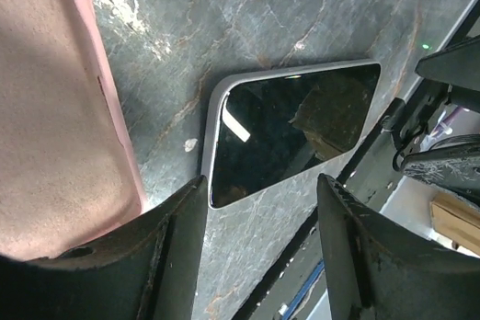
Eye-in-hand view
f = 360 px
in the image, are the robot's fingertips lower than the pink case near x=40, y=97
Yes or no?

Yes

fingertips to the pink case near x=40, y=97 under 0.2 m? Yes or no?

Yes

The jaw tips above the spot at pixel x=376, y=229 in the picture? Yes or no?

Yes

